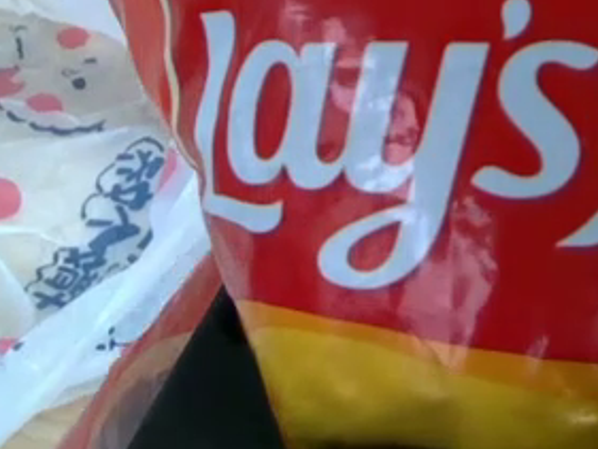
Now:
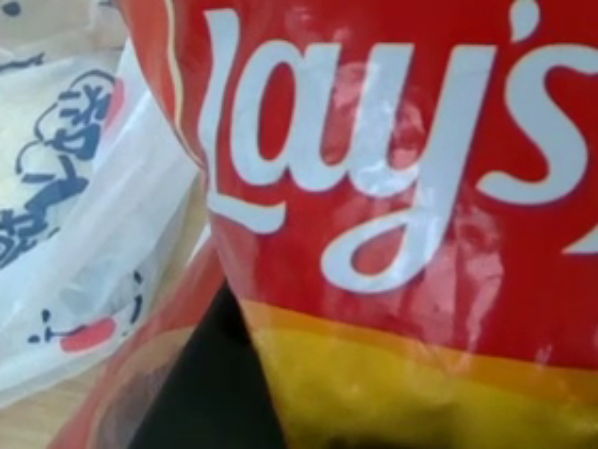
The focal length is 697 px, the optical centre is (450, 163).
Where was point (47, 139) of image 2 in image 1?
[106, 192]
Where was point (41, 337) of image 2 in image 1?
[106, 346]
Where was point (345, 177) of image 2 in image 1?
moved
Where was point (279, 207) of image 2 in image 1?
on the gripper
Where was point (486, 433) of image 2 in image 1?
moved
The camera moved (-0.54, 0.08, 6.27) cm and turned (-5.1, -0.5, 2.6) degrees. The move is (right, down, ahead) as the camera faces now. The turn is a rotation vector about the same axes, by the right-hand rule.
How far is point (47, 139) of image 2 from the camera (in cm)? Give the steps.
In image 1: (106, 192)
Lens distortion: small
Corrected for the turn = (106, 192) rotated by (5.1, 0.5, -2.6) degrees = (114, 145)
Shift in x = 114 - 47 = 67 px
Pixels from centre = 114 - 450 = -336 px
Depth = (focal length × move right - pixels from centre × move ahead) / shift = (697 × (-0.54) - (-336) × 6.27) / 67 = (-376.38 - (-2106.72)) / 67 = 1730.34 / 67 = 25.8 cm
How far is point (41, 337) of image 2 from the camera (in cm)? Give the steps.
In image 1: (106, 346)
Lens distortion: small
Corrected for the turn = (106, 346) rotated by (5.1, 0.5, -2.6) degrees = (127, 295)
Shift in x = 127 - 41 = 86 px
Pixels from centre = 127 - 450 = -323 px
Depth = (focal length × move right - pixels from centre × move ahead) / shift = (697 × (-0.54) - (-323) × 6.27) / 86 = (-376.38 - (-2025.21)) / 86 = 1648.83 / 86 = 19.2 cm
